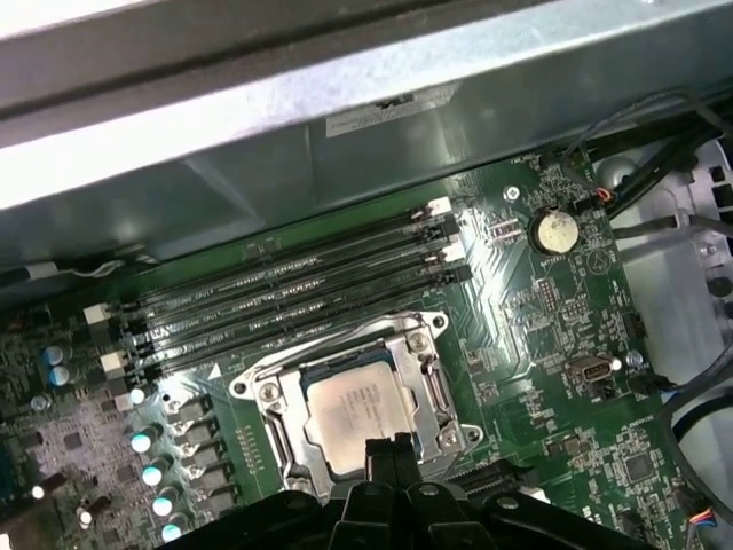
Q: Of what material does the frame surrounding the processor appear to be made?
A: The frame appears to be made of metal.
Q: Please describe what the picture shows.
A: The picture shows the inside of a computer case, where a dark gripper reaches over a green circuit board fitted with a processor in its socket, long memory slots and a round battery.
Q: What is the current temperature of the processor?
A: The temperature of the processor cannot be determined from the photo.
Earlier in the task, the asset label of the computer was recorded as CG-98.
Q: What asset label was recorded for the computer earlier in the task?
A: CG-98
Q: If I drew a straight line from the coin battery near (556, 233) to the point near (434, 376), how long would it be? Give it in cm. Tell me briefly.
A: Approximately 9 cm.
